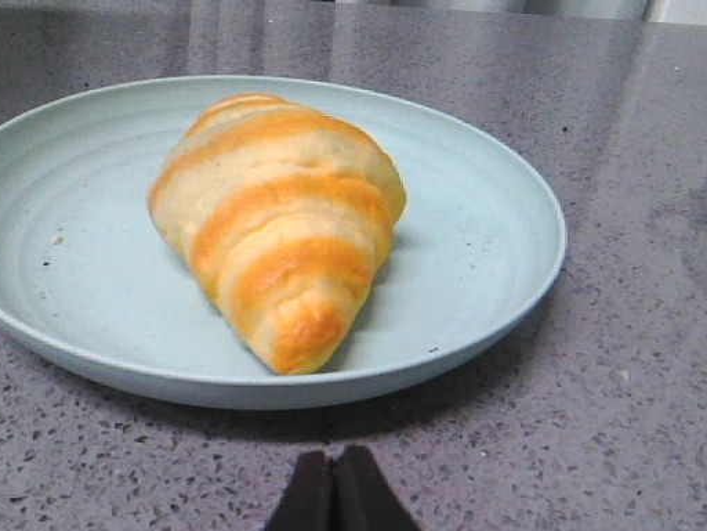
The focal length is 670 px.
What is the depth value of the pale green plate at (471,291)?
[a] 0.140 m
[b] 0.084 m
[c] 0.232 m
c
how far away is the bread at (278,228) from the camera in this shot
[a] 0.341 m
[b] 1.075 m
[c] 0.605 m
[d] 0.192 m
d
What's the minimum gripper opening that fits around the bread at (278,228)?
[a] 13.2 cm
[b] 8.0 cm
b
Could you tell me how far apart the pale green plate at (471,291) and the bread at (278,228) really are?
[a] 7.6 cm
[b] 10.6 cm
a
